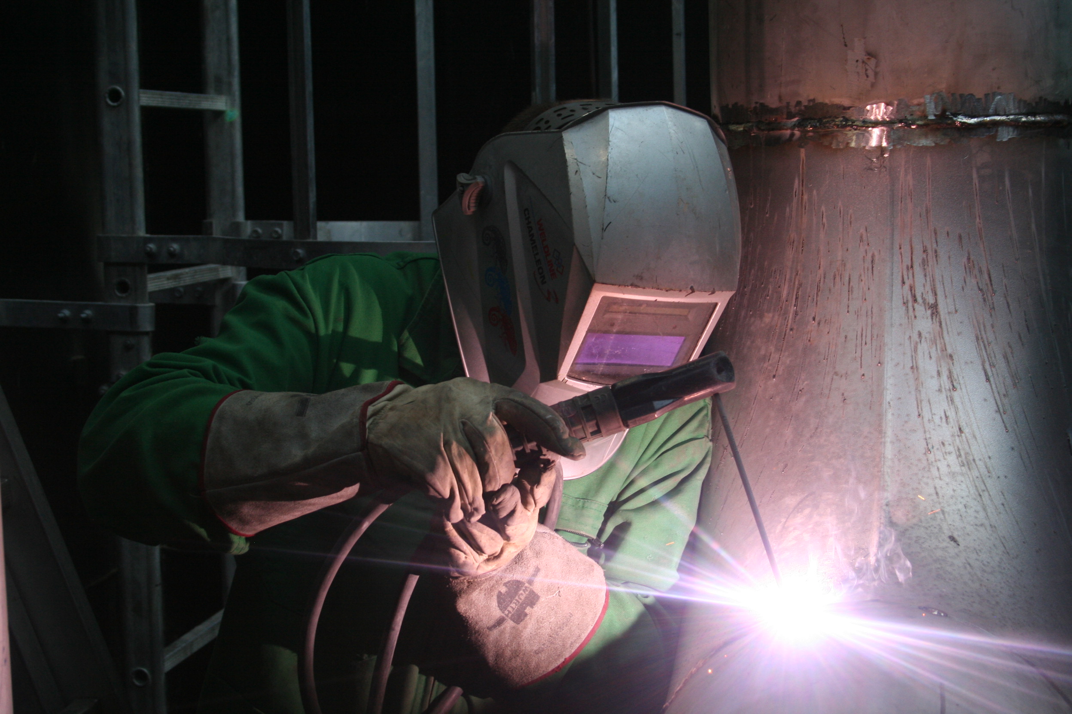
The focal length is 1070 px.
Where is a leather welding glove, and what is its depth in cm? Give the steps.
Location: (366, 446)
Opposite edges: (202, 466), (565, 427)
Size in the image = √((565 − 202)² + (466 − 427)²) = 365 px
Physical size ≈ 27.7 cm
Depth = focal length × physical size ÷ size in the image = 1070 × 27.7 ÷ 365 = 81.2 cm
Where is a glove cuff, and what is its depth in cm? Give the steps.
Location: (285, 453)
Opposite edges: (202, 491), (397, 382)
Size in the image = √((397 − 202)² + (491 − 382)²) = 223 px
Physical size ≈ 17.2 cm
Depth = focal length × physical size ÷ size in the image = 1070 × 17.2 ÷ 223 = 82.5 cm
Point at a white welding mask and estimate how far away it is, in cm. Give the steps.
Location: (591, 249)
Opposite edges: (488, 378), (700, 115)
Size in the image = √((700 − 488)² + (378 − 115)²) = 338 px
Physical size ≈ 28.5 cm
Depth = focal length × physical size ÷ size in the image = 1070 × 28.5 ÷ 338 = 90.2 cm
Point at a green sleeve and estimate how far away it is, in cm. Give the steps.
Location: (245, 355)
Opposite edges: (88, 503), (432, 259)
Size in the image = √((432 − 88)² + (503 − 259)²) = 422 px
Physical size ≈ 37.3 cm
Depth = focal length × physical size ÷ size in the image = 1070 × 37.3 ÷ 422 = 94.6 cm
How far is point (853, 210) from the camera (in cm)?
89.9
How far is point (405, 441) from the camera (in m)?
0.791
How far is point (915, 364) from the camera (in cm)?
88.0
